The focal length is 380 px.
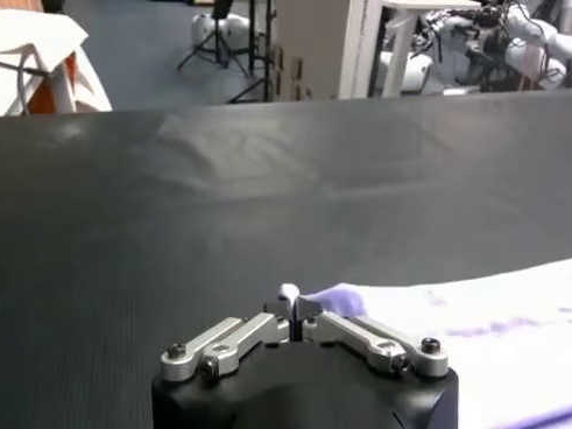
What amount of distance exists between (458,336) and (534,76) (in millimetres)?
2099

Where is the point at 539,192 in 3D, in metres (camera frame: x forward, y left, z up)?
(0.369, -0.243, 0.021)

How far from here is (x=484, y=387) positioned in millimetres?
223

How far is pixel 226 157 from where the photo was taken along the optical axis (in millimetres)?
377

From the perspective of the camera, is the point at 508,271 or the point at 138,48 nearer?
the point at 508,271

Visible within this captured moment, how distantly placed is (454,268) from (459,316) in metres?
0.039

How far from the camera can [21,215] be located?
11.42 inches

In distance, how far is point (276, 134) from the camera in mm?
423

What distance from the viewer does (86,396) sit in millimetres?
186

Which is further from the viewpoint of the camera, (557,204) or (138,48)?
(138,48)

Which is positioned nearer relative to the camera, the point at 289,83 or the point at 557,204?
the point at 557,204

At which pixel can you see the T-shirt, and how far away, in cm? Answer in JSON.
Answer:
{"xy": [510, 337], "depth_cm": 24.5}

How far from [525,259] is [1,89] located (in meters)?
0.639

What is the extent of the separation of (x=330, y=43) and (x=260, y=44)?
82.10 inches

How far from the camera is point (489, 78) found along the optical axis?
2.143 m

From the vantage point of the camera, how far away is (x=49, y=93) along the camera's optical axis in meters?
0.897

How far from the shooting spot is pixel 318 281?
0.259 meters

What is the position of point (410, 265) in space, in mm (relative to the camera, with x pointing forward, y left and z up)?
(278, -90, -37)
